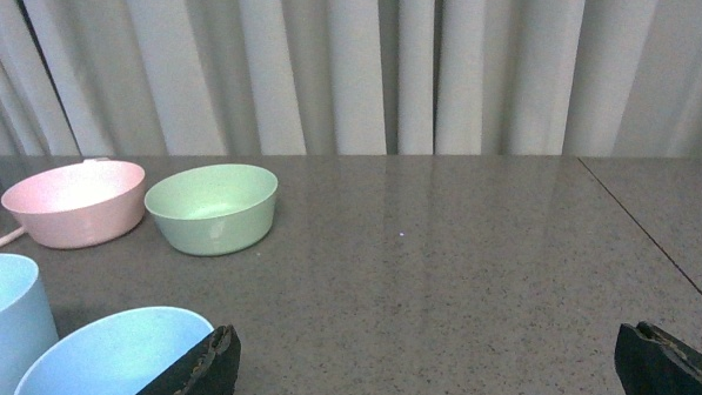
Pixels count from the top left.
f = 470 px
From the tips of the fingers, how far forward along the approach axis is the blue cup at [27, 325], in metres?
Approximately 0.111 m.
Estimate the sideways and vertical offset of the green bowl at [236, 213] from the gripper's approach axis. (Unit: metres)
0.128 m left, 0.117 m down.
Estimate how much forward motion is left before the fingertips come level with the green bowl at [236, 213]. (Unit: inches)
Approximately 10.8 in.
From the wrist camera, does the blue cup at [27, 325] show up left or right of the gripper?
Left.
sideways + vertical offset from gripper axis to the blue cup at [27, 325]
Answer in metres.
0.193 m left, 0.097 m down.
